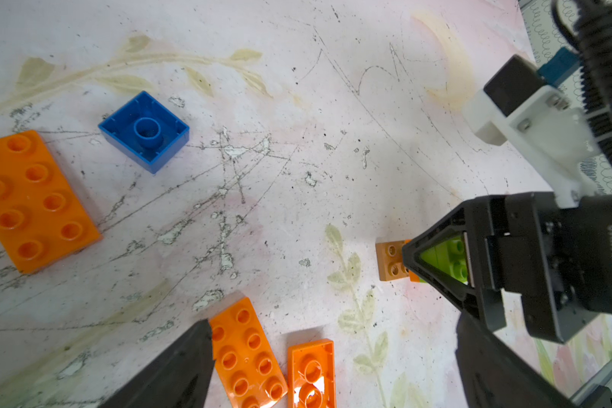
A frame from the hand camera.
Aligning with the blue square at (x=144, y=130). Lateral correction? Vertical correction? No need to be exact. Move 12cm left and 5cm up to align with the blue square at (x=144, y=130).
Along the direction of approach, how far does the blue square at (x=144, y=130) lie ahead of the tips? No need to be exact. 9cm more.
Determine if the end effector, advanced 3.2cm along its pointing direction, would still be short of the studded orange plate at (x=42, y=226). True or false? true
